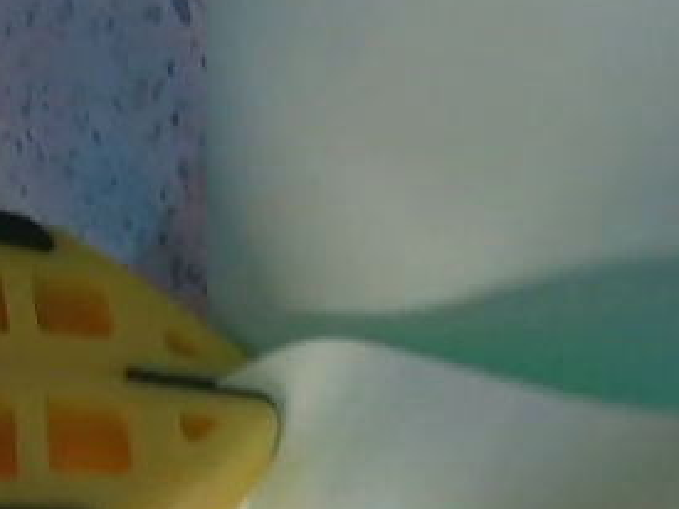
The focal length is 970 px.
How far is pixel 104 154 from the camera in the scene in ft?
0.497

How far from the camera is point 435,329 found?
114 millimetres

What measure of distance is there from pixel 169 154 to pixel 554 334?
2.55 inches

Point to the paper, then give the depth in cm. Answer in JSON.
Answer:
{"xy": [611, 87], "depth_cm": 9.7}

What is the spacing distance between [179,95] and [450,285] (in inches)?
1.99

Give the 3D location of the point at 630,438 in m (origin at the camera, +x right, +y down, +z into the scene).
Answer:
(0.030, 0.019, 0.099)

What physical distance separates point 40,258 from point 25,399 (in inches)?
0.94

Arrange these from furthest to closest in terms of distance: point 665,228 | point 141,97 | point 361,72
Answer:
point 141,97
point 361,72
point 665,228

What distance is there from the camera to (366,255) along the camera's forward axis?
120 millimetres

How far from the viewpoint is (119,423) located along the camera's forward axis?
11.1cm

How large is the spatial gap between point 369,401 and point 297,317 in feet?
0.051

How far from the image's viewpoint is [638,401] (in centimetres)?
9.9

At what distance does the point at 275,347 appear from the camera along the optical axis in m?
0.133

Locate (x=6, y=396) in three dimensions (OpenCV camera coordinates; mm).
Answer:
(-37, 16, 104)

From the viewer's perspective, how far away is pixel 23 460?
0.326 feet

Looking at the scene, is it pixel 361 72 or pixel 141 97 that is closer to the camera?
pixel 361 72

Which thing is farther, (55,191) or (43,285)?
(55,191)

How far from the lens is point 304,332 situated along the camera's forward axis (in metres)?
0.128
